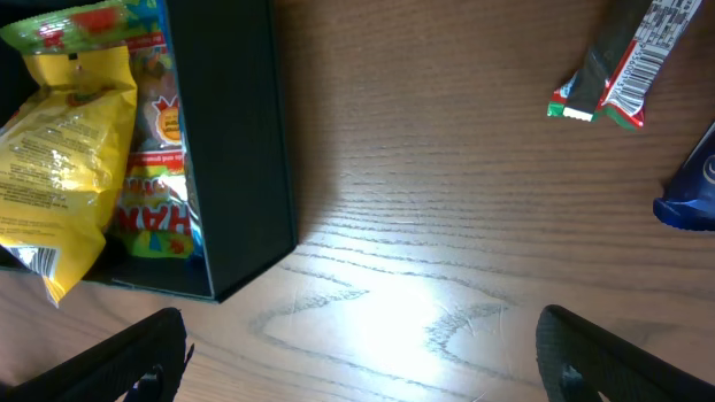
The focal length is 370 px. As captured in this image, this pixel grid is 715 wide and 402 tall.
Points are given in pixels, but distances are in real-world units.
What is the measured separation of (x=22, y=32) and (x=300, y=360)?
306 millimetres

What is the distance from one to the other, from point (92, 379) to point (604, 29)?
0.20 meters

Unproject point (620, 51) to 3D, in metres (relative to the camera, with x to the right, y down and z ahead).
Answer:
(0.104, -0.059, 0.147)

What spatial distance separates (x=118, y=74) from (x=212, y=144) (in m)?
0.11

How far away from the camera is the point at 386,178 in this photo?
223mm

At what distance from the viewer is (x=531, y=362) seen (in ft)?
0.71

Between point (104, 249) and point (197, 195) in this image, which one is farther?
point (104, 249)

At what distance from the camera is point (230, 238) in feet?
0.63

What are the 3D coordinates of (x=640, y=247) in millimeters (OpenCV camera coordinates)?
(141, 23, 184)

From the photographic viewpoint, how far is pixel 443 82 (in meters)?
0.20

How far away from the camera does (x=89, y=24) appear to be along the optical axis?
9.79 inches

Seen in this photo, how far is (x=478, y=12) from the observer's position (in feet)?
0.61

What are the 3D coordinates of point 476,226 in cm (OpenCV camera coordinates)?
(6.7, 1.5, 21.1)

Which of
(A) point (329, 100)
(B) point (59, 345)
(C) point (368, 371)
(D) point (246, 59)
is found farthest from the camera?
(B) point (59, 345)

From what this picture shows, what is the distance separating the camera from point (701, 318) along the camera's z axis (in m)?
0.18

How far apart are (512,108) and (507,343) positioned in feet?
0.45

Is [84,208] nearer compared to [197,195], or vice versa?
[197,195]

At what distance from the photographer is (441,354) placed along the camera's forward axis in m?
0.24

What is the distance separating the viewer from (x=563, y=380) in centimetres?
8.0

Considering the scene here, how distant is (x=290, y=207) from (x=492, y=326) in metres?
0.14

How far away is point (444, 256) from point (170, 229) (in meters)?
0.18

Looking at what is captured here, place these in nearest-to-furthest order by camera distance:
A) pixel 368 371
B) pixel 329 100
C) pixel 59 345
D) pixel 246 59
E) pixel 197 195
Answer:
1. pixel 197 195
2. pixel 246 59
3. pixel 329 100
4. pixel 368 371
5. pixel 59 345
